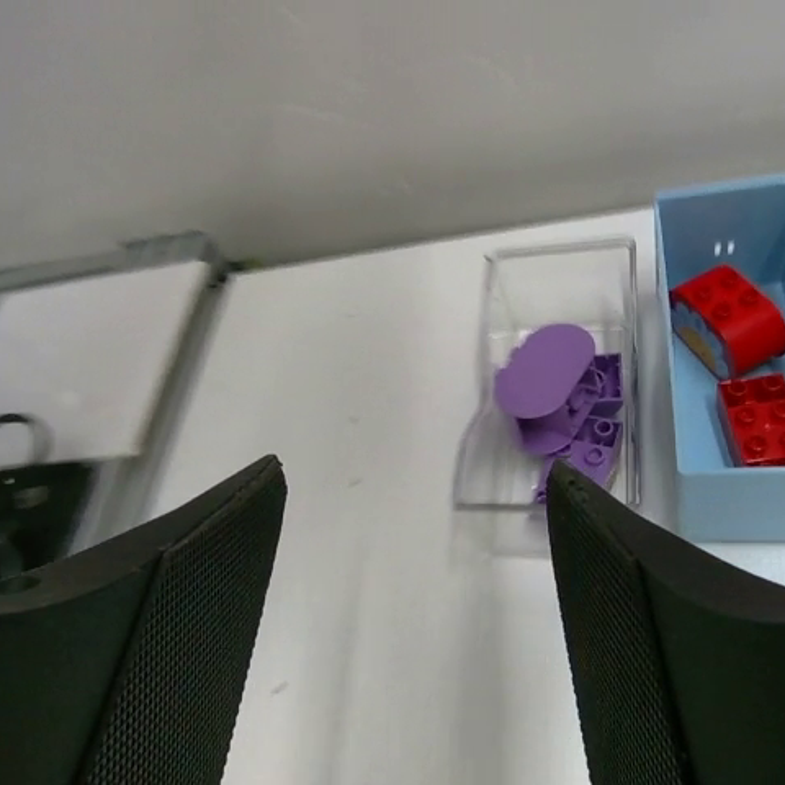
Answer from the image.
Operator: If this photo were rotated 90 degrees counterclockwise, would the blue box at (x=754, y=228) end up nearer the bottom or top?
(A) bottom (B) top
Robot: (B) top
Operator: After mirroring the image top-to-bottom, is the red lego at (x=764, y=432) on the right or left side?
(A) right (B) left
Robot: (A) right
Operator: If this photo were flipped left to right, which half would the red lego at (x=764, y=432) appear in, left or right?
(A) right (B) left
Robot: (B) left
